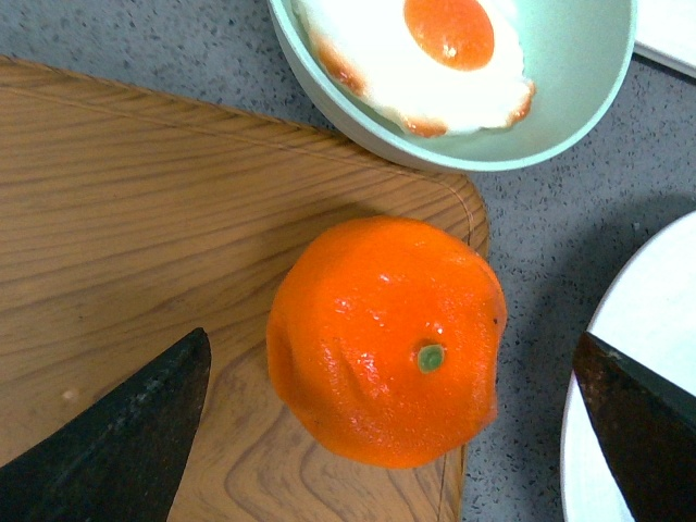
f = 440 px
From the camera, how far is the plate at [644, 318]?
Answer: Roughly 186 millimetres.
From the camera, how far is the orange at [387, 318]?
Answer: Roughly 108 millimetres.
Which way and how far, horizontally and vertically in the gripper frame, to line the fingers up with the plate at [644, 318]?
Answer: Go 118 millimetres right and 45 millimetres down.
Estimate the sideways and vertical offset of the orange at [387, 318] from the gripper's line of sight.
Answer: Go 0 millimetres left and 2 millimetres up.
